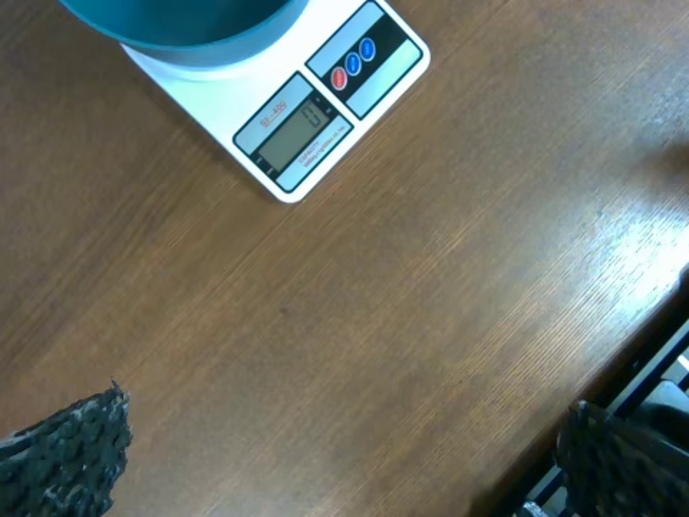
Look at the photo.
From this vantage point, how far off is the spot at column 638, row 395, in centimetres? approx. 32.5 cm
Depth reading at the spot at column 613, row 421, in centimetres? approx. 8.3 cm
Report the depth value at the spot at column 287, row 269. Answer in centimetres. approx. 34.4 cm
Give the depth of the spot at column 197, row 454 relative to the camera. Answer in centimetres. approx. 34.0 cm
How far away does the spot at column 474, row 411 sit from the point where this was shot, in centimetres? approx. 34.3 cm
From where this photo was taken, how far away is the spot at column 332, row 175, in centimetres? approx. 34.5 cm
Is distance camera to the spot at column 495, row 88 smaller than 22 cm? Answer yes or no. no
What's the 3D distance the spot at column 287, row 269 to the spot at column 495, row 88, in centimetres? approx. 20.7 cm
